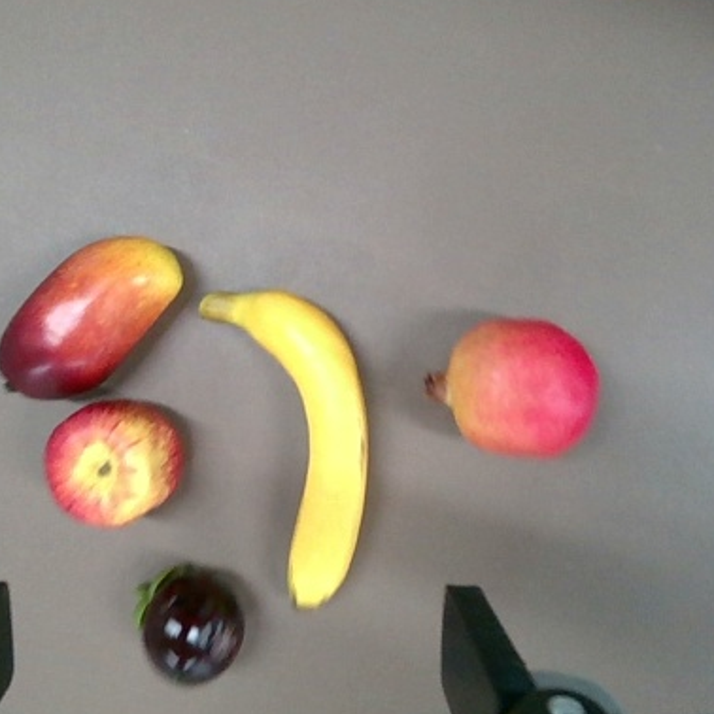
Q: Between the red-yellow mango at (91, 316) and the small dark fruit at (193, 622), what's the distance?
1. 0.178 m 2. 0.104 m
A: 1
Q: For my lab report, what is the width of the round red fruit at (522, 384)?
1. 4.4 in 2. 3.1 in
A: 2
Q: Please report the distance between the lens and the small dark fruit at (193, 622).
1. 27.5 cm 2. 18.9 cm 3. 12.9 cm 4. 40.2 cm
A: 4
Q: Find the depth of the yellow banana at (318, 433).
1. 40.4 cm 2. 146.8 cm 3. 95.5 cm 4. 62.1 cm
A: 1
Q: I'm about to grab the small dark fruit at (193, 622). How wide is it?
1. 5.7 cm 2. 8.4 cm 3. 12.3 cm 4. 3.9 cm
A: 1
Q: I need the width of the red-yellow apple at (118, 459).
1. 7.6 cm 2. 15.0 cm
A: 1
